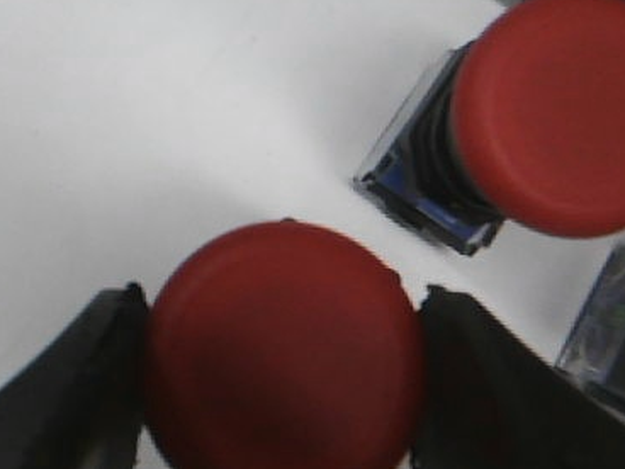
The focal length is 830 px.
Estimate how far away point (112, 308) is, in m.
0.115
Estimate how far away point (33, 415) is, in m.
0.085
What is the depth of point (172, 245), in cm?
19.3
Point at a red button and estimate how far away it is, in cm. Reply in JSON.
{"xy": [286, 367], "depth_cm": 11.6}
